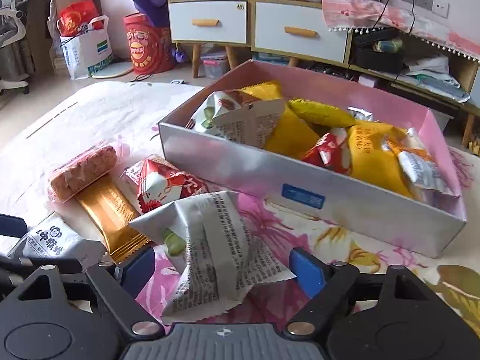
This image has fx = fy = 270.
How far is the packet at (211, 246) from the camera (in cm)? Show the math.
Actual size ~ 5.8 cm
Edges: (195, 195), (231, 308)
Apparent size = sqrt((231 - 195)**2 + (308 - 195)**2) = 119 px
Depth = focal length * actual size / apparent size = 270 * 5.8 / 119 = 13.2 cm
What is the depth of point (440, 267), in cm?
15.0
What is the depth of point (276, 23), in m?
0.868
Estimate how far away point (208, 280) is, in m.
0.118
